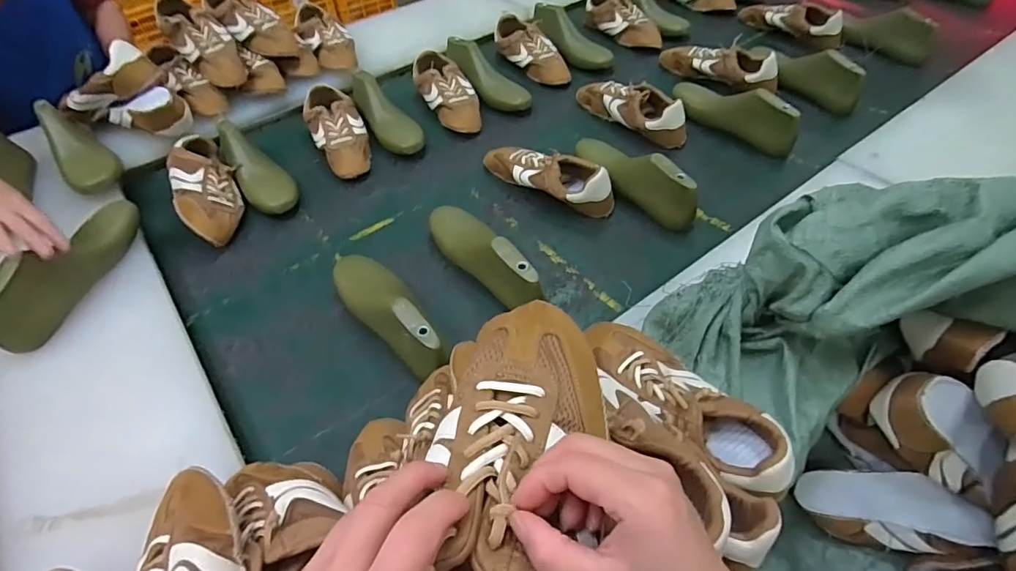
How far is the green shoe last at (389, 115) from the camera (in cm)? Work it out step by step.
Edge pixels: (352, 73), (423, 149)
True size parallel to the image plane ≈ 21.0 cm
Size in the image = sqrt((423 - 352)^2 + (149 - 73)^2) = 104 px
Focal length ≈ 510 px
Depth = focal length * true size / size in the image = 510 * 21.0 / 104 = 103.0 cm
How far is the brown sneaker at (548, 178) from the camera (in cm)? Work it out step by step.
Edge pixels: (487, 152), (613, 204)
True size parallel to the image plane ≈ 24.3 cm
Size in the image = sqrt((613 - 487)^2 + (204 - 152)^2) = 136 px
Depth = focal length * true size / size in the image = 510 * 24.3 / 136 = 91.1 cm
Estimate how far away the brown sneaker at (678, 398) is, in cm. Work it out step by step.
Edge pixels: (592, 324), (789, 488)
True size parallel to the image plane ≈ 28.4 cm
Size in the image = sqrt((789 - 592)^2 + (488 - 324)^2) = 256 px
Depth = focal length * true size / size in the image = 510 * 28.4 / 256 = 56.6 cm
